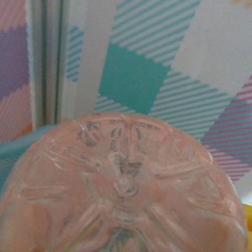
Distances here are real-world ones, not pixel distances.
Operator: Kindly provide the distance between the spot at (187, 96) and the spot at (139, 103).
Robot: My estimate is 72 millimeters.
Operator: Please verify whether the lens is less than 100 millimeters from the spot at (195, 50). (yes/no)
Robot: No
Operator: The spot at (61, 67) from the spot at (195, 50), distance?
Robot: Straight line: 195 millimeters.
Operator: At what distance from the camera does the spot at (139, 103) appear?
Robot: About 314 millimeters.
